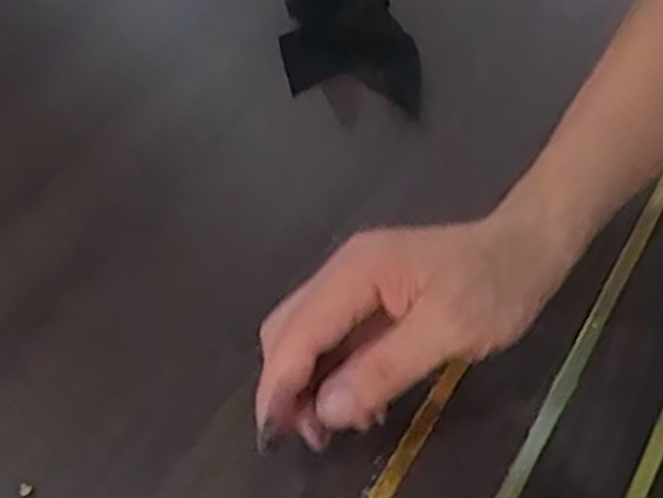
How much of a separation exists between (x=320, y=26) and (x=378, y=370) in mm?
301

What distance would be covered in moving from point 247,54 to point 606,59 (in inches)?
9.42

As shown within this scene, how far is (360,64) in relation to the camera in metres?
0.558

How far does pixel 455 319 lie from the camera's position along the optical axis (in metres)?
0.343

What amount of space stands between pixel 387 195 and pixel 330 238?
4.4cm

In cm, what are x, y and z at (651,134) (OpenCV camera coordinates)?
(15.2, -5.4, 40.3)

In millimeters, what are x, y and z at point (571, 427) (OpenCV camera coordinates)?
(117, 87, 417)

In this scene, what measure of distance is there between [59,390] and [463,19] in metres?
0.366

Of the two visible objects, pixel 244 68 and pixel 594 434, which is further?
pixel 244 68

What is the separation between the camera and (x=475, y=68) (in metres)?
0.560

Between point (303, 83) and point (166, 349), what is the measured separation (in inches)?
8.03

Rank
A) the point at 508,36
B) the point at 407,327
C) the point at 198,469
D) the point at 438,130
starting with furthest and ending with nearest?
1. the point at 508,36
2. the point at 438,130
3. the point at 198,469
4. the point at 407,327

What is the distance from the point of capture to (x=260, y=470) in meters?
0.404

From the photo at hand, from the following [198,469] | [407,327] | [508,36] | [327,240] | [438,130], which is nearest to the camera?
[407,327]

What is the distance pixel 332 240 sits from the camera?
1.565 ft

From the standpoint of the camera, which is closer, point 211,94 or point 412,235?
point 412,235

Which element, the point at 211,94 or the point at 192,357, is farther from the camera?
the point at 211,94

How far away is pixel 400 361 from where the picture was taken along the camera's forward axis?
0.345m

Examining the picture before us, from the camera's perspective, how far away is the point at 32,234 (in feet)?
1.600

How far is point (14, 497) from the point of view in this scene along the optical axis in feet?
1.280

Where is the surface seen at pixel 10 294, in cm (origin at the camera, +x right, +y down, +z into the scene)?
(-17.6, 2.5, 45.6)

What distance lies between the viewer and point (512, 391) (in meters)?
0.429

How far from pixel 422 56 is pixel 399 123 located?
2.63 inches
